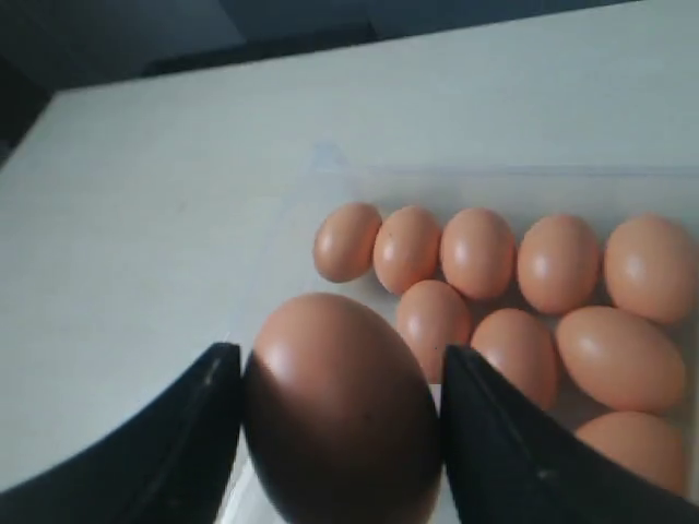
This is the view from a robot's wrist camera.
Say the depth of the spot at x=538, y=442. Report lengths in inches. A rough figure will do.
3 inches.
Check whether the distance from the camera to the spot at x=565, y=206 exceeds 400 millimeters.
No.
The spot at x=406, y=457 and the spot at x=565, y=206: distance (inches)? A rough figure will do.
11 inches.
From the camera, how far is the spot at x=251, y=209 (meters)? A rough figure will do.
0.47 meters.
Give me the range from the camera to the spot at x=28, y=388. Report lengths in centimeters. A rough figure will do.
46 centimeters.
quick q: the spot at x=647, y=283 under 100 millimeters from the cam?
No.
